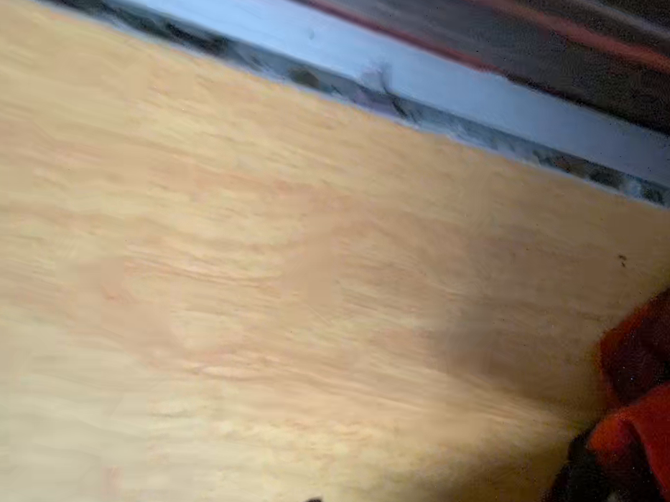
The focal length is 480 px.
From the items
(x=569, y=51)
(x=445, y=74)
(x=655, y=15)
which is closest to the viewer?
(x=655, y=15)

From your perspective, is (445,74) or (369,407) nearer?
(369,407)

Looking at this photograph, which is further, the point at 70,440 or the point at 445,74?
the point at 445,74

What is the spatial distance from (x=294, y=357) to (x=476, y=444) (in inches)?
2.53

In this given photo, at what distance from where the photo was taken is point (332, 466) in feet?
0.495

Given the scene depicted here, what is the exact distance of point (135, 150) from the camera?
6.34 inches

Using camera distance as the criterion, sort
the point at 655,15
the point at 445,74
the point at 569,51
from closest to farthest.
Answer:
1. the point at 655,15
2. the point at 569,51
3. the point at 445,74

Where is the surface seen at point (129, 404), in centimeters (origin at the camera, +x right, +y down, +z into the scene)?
(-5.4, 4.0, 15.2)

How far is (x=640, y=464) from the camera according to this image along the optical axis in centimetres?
10.5

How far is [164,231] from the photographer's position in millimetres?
158

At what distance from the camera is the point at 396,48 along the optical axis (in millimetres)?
181

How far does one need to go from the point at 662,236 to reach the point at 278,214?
0.143 m

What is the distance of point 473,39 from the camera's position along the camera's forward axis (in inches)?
6.58

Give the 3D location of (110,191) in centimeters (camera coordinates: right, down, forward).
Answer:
(-6.2, -1.6, 15.9)

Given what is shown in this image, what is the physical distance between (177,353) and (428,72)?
0.124 metres

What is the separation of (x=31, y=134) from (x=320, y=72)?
0.084 m

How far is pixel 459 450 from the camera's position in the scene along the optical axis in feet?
0.500

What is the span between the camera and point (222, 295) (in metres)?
0.156

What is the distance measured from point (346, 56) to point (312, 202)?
0.055 m

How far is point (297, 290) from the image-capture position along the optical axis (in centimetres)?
15.7

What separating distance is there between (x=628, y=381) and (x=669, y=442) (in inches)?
2.17

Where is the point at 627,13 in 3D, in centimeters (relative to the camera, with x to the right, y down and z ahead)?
(8.9, -6.9, 13.0)
